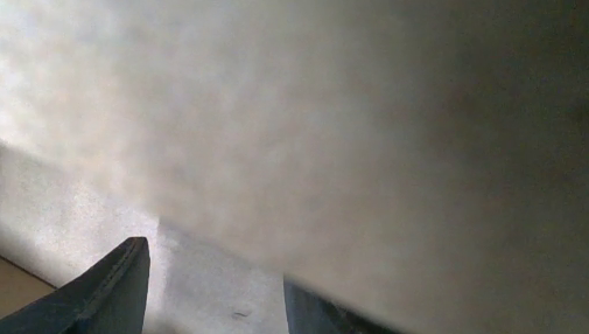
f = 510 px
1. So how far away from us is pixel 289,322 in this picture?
roughly 13.5 cm
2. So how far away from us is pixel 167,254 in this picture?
roughly 15.8 cm
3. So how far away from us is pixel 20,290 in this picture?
roughly 16.4 cm
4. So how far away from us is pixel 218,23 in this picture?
roughly 5.5 cm
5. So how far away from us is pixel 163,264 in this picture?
roughly 15.9 cm
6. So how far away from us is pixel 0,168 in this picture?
roughly 16.3 cm
